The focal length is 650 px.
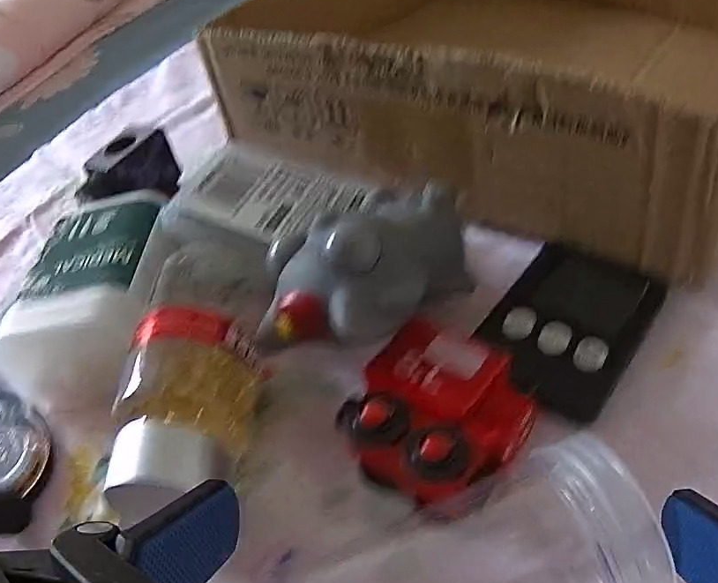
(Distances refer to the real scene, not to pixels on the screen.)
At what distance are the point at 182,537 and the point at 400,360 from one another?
4.13 inches

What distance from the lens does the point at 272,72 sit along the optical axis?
288 mm

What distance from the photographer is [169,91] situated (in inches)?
17.48

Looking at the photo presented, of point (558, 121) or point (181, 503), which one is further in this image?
point (558, 121)

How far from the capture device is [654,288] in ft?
0.738

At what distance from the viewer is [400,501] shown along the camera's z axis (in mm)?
195

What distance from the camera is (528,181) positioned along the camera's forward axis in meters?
0.240

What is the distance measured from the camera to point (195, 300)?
212 millimetres

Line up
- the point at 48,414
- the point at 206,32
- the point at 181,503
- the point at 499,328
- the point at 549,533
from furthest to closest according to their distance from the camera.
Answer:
the point at 206,32
the point at 48,414
the point at 499,328
the point at 549,533
the point at 181,503

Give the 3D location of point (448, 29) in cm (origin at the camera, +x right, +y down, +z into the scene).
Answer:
(5.4, -17.1, 40.2)

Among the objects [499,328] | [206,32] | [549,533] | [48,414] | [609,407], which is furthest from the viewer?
[206,32]

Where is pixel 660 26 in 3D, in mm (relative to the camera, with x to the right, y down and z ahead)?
(190, -178, 374)

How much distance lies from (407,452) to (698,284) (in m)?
0.130

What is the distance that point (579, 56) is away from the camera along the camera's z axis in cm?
35.1

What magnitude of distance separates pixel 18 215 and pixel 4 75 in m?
0.482

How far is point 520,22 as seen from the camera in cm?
39.5

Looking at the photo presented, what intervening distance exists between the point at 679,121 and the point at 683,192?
2.7 centimetres

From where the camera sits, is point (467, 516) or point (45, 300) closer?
point (467, 516)

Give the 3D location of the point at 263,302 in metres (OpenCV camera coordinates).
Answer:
(-0.034, 0.003, 0.230)

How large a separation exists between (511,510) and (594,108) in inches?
5.20

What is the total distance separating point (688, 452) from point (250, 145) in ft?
0.841

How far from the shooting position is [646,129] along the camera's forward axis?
0.194 m

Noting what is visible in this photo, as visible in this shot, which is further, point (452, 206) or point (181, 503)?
point (452, 206)
